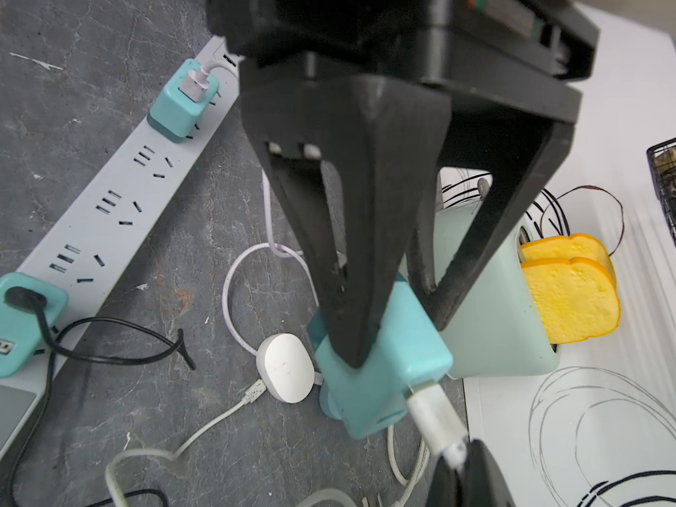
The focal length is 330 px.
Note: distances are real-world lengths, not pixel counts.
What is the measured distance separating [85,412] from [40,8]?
0.255 metres

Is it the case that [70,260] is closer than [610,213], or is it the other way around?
[70,260]

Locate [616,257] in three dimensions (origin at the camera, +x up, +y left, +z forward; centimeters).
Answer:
(-0.7, -42.3, 43.9)

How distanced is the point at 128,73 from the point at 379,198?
0.924 feet

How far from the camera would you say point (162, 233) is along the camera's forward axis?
0.984ft

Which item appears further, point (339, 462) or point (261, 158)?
point (339, 462)

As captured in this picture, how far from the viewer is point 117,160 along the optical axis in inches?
10.39

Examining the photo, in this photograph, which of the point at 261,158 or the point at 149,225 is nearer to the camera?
the point at 261,158

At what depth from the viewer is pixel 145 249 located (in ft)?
0.951

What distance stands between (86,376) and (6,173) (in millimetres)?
137

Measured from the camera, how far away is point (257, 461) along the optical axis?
350 mm

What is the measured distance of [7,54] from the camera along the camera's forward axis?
21.7 centimetres

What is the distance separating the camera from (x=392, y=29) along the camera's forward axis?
0.197 feet

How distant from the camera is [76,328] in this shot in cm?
25.7

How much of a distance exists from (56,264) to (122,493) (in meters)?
0.179

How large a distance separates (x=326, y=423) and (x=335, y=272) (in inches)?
13.99

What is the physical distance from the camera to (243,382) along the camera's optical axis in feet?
1.212

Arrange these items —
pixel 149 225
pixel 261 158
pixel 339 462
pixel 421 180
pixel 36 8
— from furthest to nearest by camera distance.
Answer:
pixel 339 462 > pixel 149 225 > pixel 36 8 > pixel 261 158 > pixel 421 180

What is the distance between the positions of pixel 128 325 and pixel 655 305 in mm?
622

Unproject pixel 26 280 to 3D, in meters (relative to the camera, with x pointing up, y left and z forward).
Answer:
(-0.014, 0.182, 0.221)

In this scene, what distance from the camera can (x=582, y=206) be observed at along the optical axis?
1.556ft

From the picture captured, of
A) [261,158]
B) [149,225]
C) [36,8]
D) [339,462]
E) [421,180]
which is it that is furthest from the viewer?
[339,462]

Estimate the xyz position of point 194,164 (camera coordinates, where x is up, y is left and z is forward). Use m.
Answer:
(0.075, 0.127, 0.313)
